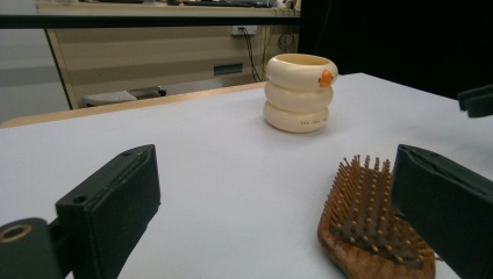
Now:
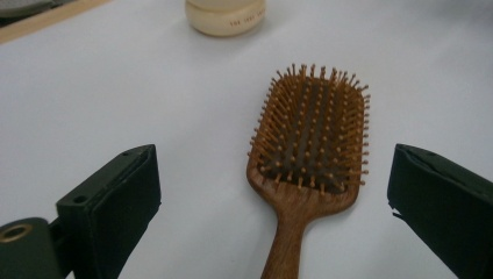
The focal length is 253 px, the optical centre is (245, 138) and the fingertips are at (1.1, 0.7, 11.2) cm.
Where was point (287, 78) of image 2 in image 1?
[354, 165]
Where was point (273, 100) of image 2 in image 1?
[343, 178]
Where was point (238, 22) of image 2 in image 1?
[307, 122]
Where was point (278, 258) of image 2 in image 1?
out of view
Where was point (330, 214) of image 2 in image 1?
out of view
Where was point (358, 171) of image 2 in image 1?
[432, 251]
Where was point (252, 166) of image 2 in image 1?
[324, 228]
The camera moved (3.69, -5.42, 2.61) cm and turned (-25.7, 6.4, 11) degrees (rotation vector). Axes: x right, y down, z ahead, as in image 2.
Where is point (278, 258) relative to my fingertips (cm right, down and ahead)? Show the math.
In image 1: out of view, so can't triangulate
Depth ≈ 14.7 cm
Right of the camera = (x − centre x) × depth ÷ focal length = (278 − 245) × 14.7 ÷ 253 = 1.9 cm
Down from the camera = (y − centre y) × depth ÷ focal length = (258 − 138) × 14.7 ÷ 253 = 7.0 cm
Offset = (right, down, depth) − fingertips = (1.9, 7.0, 14.7) − (1.1, 0.7, 11.2) = (0.8, 6.3, 3.5) cm
Would the fingertips close on that exact spot? no
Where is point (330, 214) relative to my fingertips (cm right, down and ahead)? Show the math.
In image 1: out of view, so can't triangulate
Depth ≈ 16.7 cm
Right of the camera = (x − centre x) × depth ÷ focal length = (330 − 245) × 16.7 ÷ 253 = 5.6 cm
Down from the camera = (y − centre y) × depth ÷ focal length = (214 − 138) × 16.7 ÷ 253 = 5.0 cm
Offset = (right, down, depth) − fingertips = (5.6, 5.0, 16.7) − (1.1, 0.7, 11.2) = (4.5, 4.3, 5.5) cm
Would the fingertips close on that exact spot? no
